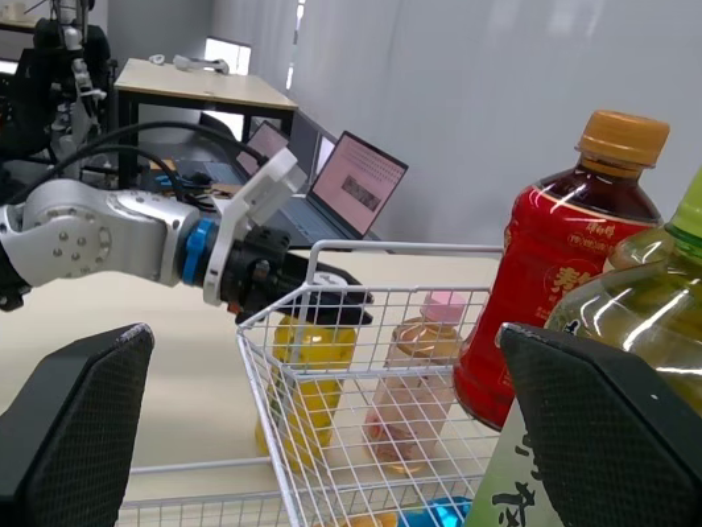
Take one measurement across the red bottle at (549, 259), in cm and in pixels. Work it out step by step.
Physical span ≈ 14.8 cm
Edges: (455, 381), (657, 121)
Span in pixels = √((657 − 455)² + (381 − 121)²) = 329 px
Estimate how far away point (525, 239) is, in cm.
22.3
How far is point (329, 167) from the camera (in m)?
1.266
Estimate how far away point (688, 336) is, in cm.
11.3
